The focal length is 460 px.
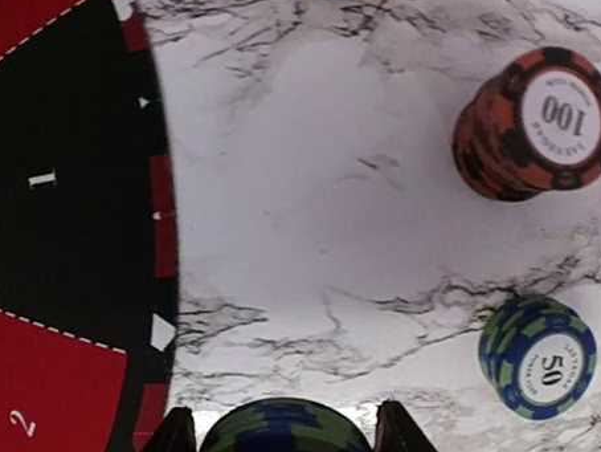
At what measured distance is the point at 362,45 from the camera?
0.15 m

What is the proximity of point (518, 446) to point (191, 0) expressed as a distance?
22.2 cm

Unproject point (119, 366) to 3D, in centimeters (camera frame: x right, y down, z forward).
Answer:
(-7.0, 5.5, 16.3)

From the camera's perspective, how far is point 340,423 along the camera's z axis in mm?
82

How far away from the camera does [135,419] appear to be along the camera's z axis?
0.540 feet

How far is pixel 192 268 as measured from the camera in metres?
0.16

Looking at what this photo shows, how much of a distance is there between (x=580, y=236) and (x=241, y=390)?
0.470 feet

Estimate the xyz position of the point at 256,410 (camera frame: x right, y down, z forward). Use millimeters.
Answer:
(-8, 36, 85)

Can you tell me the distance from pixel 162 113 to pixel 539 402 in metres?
0.17

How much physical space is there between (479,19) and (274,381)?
0.16 m

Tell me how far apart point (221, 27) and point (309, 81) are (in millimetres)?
39

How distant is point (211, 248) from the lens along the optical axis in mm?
162

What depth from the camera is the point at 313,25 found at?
0.509ft

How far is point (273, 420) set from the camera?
0.260 feet

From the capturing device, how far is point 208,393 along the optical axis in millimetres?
165

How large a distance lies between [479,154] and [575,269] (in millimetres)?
69

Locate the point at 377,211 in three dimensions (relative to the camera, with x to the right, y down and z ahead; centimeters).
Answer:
(2.7, -0.5, 15.9)

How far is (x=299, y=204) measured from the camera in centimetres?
16.0
